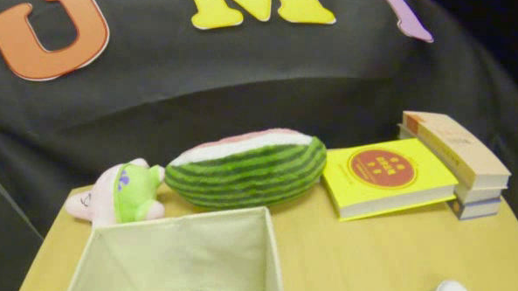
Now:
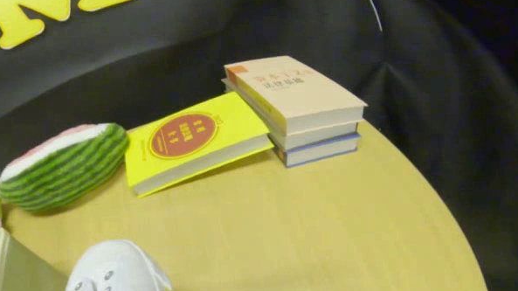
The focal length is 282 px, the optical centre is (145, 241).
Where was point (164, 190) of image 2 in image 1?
[368, 218]
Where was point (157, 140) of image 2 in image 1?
[357, 167]
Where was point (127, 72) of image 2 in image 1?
[316, 91]
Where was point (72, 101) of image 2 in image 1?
[251, 104]
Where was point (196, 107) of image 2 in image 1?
[386, 145]
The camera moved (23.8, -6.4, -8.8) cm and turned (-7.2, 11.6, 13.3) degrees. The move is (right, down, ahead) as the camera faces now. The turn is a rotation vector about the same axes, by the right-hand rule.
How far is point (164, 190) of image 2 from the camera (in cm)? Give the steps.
Match in image 1: (368, 218)
Lens distortion: too large to triangulate
Estimated depth ≈ 52.5 cm
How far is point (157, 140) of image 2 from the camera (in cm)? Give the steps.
Match in image 1: (357, 167)
Lens distortion: too large to triangulate
Estimated depth ≈ 53.0 cm
